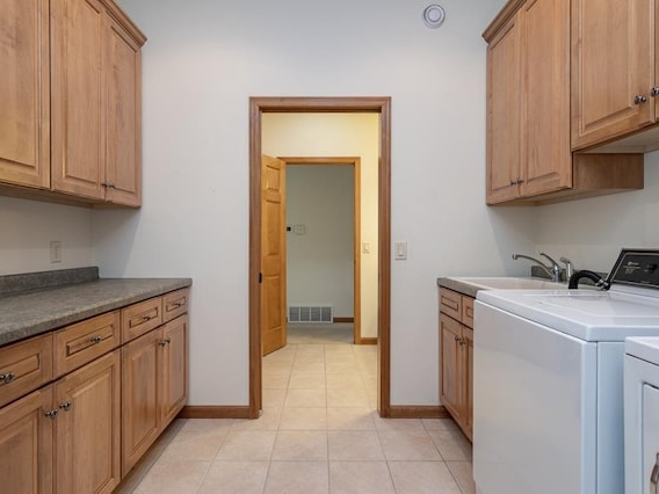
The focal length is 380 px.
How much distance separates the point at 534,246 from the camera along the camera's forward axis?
248 cm

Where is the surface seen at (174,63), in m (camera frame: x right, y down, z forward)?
(-0.98, -1.16, 2.38)

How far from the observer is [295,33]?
2417 millimetres

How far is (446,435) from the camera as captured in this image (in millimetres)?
2213

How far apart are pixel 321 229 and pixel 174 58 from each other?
10.9 ft

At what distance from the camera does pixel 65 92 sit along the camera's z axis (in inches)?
65.0

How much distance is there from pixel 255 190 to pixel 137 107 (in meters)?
0.88

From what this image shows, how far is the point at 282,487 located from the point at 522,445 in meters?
1.09

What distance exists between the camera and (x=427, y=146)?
245 cm

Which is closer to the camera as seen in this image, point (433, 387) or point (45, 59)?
point (45, 59)

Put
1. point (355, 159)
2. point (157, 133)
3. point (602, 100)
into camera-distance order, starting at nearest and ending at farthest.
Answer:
point (602, 100)
point (157, 133)
point (355, 159)

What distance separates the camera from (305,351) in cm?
390

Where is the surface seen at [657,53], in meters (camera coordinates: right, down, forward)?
(1.06, -0.63, 1.27)

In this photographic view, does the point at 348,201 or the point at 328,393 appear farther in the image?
the point at 348,201

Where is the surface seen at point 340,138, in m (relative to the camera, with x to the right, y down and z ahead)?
(0.11, -1.13, 3.99)

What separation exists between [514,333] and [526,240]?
4.86 feet

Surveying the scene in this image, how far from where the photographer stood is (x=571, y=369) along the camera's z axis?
3.08ft

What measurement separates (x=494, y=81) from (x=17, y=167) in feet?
8.11

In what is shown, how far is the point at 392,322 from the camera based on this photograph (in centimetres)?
245

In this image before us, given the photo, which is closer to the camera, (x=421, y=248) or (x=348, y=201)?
(x=421, y=248)

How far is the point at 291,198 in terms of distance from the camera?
5.45m

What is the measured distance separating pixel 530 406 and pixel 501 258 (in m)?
1.51

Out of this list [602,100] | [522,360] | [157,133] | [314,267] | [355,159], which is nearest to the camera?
[522,360]
